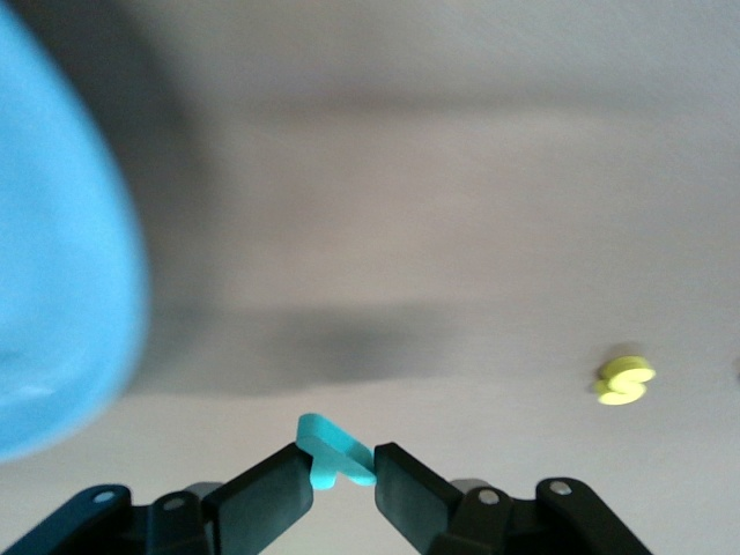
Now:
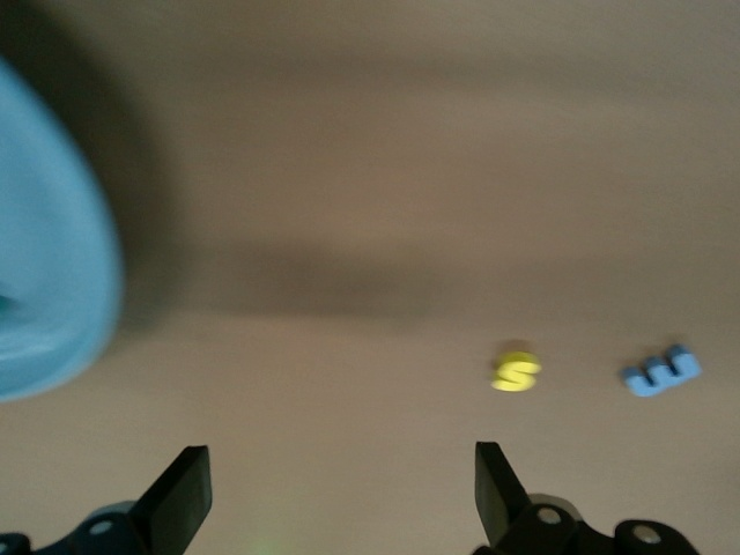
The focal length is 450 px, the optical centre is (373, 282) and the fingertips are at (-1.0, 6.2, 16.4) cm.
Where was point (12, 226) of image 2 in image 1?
out of view
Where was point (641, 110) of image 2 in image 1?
out of view
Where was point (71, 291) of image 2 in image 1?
[76, 313]
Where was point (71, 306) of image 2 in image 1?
[77, 333]
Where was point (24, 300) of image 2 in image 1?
[11, 327]
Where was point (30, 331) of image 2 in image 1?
[19, 368]
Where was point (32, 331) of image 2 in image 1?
[22, 368]
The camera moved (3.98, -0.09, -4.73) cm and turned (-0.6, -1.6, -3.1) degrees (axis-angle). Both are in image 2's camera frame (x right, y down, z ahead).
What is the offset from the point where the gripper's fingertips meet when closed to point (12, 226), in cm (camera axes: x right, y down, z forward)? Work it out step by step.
Match in image 1: out of view, so can't triangulate
Depth by eye ~ 17.9 cm
Right of the camera ~ -14.6 cm
Down from the camera ~ -2.3 cm
Offset = (right, down, depth) - fingertips = (-14.6, -2.3, 17.9) - (-1.0, 6.2, 16.4) = (-13.6, -8.5, 1.5) cm
If I closed now, would that point be between the fingertips? no
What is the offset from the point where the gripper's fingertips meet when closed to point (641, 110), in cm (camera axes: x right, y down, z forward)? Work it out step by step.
Match in image 1: out of view, so can't triangulate
Depth by eye ~ 16.9 cm
Right of the camera ~ 10.2 cm
Down from the camera ~ -6.6 cm
Offset = (right, down, depth) - fingertips = (10.2, -6.6, 16.9) - (-1.0, 6.2, 16.4) = (11.2, -12.8, 0.5) cm
If I closed now, would that point be between the fingertips? no
